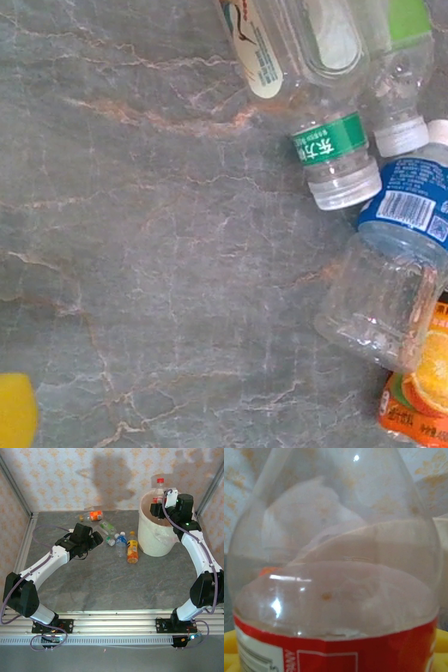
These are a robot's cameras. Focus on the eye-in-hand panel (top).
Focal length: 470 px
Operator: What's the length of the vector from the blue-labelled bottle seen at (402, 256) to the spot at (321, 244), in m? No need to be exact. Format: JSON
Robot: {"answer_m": 0.06}
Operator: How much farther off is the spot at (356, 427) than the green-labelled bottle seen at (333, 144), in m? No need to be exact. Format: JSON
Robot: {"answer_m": 0.06}
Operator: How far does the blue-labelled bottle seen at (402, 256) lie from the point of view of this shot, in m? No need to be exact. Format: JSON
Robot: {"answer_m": 0.26}
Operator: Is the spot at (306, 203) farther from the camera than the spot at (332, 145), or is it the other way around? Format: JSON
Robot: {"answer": "spot at (306, 203)"}
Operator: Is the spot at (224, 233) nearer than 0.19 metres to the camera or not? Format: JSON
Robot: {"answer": false}
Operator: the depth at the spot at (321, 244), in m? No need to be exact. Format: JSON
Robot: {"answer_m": 0.30}
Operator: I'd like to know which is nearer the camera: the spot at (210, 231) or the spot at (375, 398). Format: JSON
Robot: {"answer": "spot at (210, 231)"}
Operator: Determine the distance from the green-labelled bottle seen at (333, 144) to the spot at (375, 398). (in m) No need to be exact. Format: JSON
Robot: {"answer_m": 0.18}
